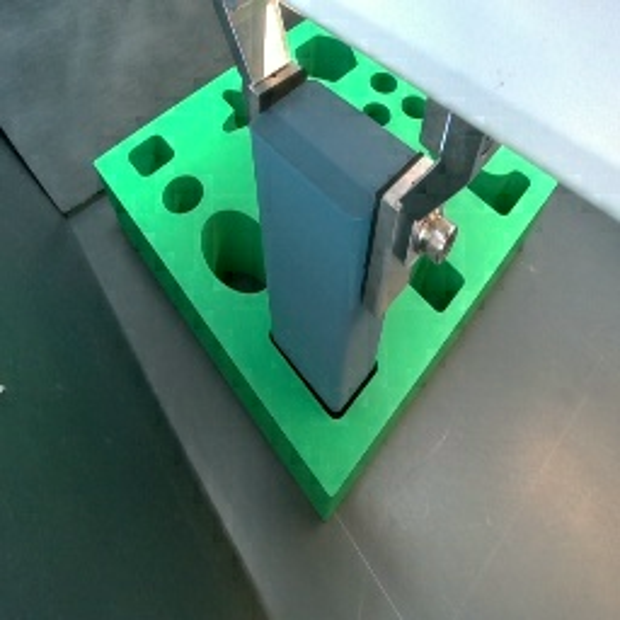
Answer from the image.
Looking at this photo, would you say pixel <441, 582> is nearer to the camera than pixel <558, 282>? yes
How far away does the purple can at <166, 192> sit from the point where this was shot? no purple can visible
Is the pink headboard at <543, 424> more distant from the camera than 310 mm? not visible
